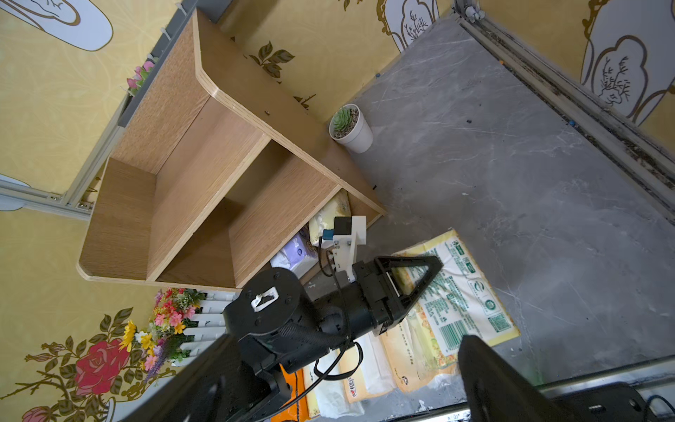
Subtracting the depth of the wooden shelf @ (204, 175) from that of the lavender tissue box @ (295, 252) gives 7 inches.
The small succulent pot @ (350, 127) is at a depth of 22 inches.
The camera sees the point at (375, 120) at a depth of 25 inches.
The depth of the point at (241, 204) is 22 inches.
